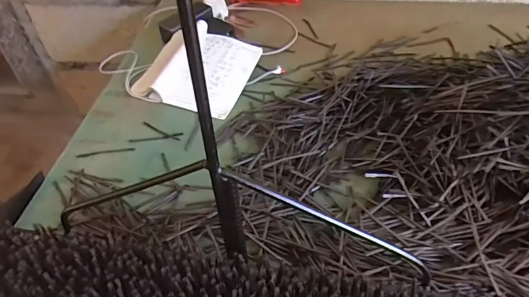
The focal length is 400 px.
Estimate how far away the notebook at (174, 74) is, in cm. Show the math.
Edge pixels: (158, 54), (240, 94)
Real size ≈ 18.6 cm
Apparent size = sqrt((240 - 158)^2 + (94 - 54)^2) = 91 px
Distance = focal length * real size / apparent size = 400 * 18.6 / 91 = 81.8 cm
